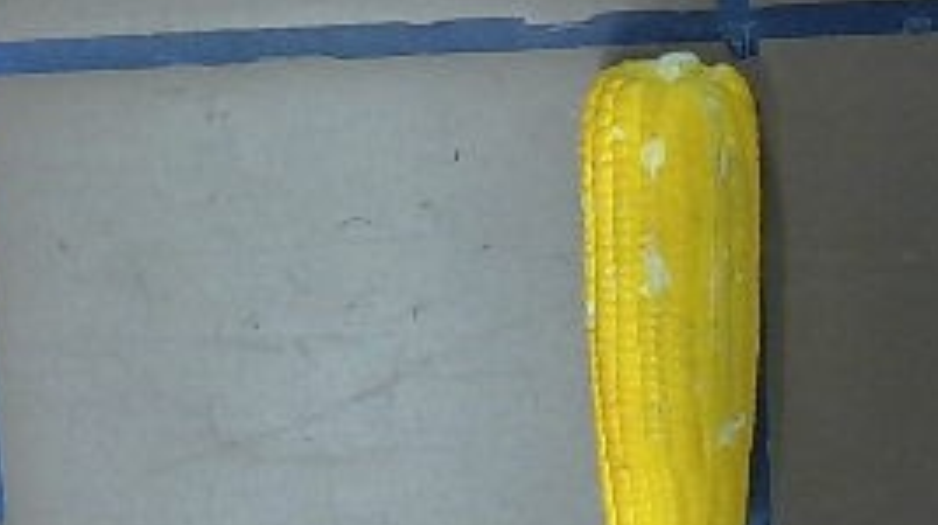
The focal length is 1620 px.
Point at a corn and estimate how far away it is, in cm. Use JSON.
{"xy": [673, 152], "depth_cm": 43.2}
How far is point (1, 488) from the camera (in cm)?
50.7
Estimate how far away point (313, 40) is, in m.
0.480
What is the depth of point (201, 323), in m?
0.496
